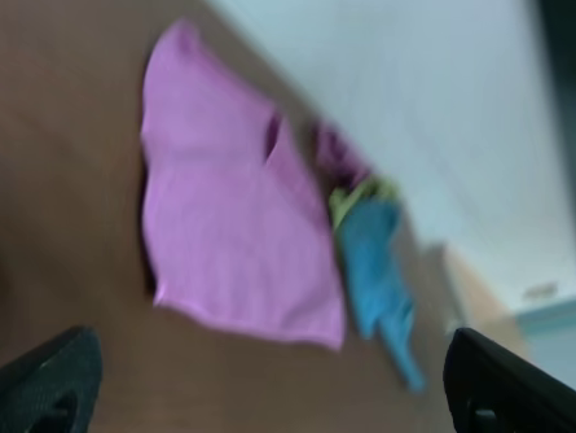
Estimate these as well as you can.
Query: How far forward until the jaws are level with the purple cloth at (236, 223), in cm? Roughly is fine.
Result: 26
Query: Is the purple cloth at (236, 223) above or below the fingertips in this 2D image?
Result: above
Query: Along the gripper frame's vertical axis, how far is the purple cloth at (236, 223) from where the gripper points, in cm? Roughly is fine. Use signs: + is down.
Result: 12
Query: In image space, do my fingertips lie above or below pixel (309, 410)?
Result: above
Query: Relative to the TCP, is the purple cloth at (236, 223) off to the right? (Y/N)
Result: N
